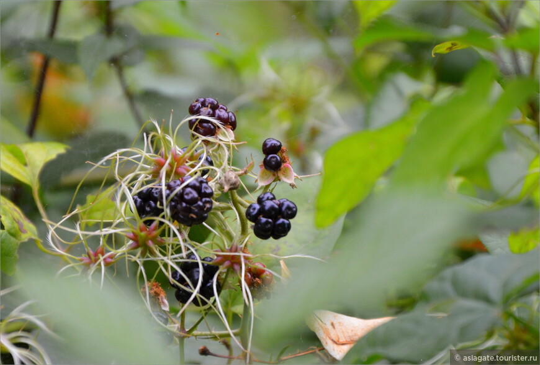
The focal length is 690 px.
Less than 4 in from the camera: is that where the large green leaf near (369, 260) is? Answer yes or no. no
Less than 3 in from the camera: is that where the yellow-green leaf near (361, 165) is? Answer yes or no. no
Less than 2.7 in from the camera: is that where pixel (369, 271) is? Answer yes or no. no
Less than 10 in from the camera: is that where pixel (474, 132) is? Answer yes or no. yes
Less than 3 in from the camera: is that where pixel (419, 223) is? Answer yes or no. no
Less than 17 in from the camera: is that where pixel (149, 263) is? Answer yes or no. yes
